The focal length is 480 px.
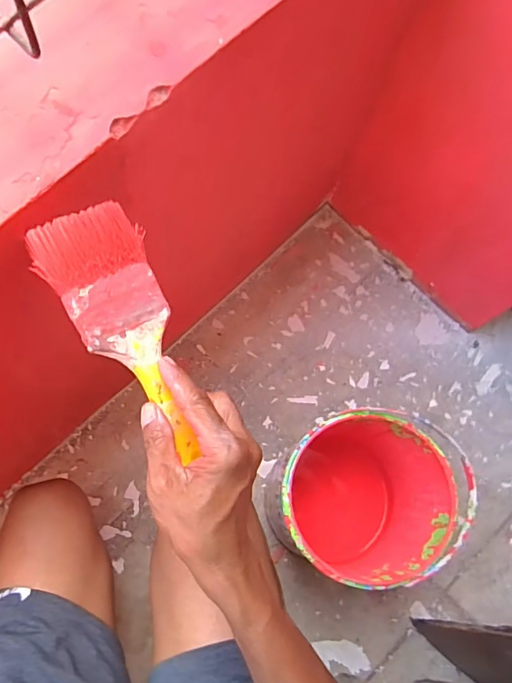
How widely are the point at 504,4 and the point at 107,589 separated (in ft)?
2.192

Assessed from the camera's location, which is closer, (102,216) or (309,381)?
(102,216)

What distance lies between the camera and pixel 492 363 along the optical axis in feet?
2.583

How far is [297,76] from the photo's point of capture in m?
0.465

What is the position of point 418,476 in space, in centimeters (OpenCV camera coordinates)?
(19.2, 16.9, 57.8)

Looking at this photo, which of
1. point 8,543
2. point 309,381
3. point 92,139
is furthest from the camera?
point 309,381

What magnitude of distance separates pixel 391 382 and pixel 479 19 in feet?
1.407

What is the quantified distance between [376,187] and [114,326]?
1.781ft

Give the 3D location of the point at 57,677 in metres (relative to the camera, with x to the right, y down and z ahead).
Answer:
(-0.182, 0.310, 0.376)

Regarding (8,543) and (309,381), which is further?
(309,381)

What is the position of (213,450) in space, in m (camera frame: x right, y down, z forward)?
(-0.027, 0.068, 0.280)

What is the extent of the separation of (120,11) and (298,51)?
5.74 inches

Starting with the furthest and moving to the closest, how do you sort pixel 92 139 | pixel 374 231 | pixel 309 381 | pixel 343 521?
1. pixel 374 231
2. pixel 309 381
3. pixel 343 521
4. pixel 92 139

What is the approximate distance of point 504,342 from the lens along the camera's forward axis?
2.625ft

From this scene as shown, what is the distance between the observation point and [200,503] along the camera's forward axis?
0.885ft

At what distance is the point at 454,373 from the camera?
2.540 feet

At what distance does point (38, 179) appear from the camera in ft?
0.992

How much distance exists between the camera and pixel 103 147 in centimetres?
32.0

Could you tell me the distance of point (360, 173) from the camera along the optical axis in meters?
0.739

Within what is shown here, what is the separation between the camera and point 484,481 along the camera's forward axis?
28.48 inches

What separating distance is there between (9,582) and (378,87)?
2.204 ft

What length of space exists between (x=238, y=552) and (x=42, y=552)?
0.271m

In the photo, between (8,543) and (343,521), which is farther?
(343,521)
